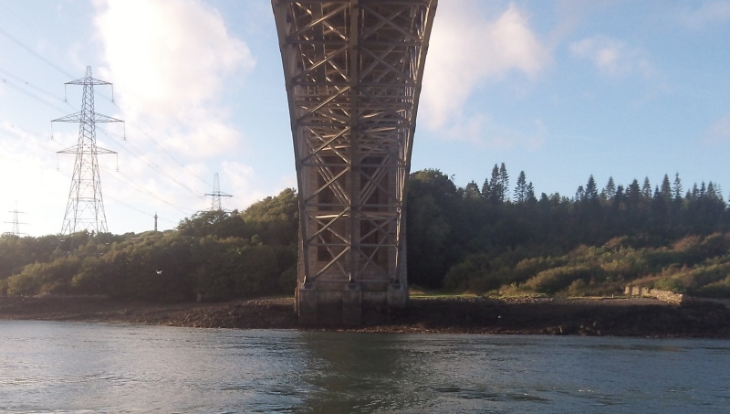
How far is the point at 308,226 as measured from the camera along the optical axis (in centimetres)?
4078

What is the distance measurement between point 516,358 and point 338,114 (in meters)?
14.4

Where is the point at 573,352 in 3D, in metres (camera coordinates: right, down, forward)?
(7.11, 4.95, 26.61)

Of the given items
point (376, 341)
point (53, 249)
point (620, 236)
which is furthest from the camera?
point (620, 236)

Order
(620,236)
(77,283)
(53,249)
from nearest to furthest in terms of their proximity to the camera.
(77,283), (53,249), (620,236)

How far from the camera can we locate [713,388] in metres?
19.0

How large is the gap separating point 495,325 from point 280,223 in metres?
26.9

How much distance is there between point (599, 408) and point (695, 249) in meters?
46.0

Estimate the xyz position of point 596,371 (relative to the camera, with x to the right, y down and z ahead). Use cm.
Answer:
(647, 460, 2183)

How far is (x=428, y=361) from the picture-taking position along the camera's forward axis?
78.6ft

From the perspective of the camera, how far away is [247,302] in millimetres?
43219

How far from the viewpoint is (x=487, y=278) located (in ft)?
175

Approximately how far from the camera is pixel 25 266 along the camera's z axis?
53.8 m

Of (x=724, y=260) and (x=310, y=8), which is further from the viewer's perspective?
(x=724, y=260)

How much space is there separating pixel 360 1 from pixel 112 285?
3071 cm

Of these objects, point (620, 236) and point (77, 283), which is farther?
point (620, 236)

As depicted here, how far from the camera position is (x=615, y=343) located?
30484mm

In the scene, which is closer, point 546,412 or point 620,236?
point 546,412

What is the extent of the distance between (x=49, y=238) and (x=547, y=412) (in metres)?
50.7

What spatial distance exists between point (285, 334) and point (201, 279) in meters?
15.9

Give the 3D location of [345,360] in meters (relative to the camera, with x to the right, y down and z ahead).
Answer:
(-0.61, 4.75, 24.16)

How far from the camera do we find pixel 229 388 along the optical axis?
1873 centimetres

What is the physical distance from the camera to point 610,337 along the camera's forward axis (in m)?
33.2
